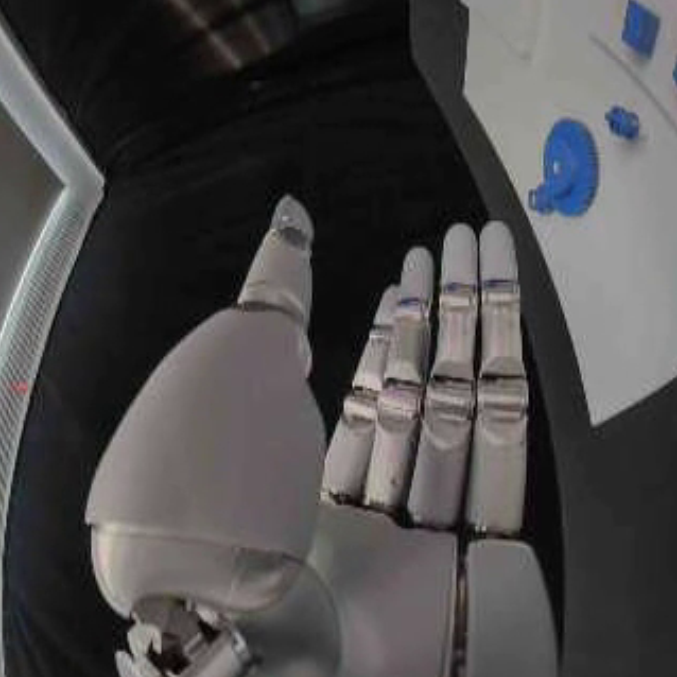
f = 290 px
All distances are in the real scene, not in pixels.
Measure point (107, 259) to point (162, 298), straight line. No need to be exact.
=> ~25 in
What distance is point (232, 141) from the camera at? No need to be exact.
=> ~45 in
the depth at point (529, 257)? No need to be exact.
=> ~10 in
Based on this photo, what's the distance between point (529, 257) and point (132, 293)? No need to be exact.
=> ~53 in
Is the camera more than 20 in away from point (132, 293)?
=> yep
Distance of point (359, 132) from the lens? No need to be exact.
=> ~37 in
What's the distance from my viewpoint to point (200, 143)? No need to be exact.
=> ~49 in
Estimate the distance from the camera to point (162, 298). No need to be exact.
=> ~39 in
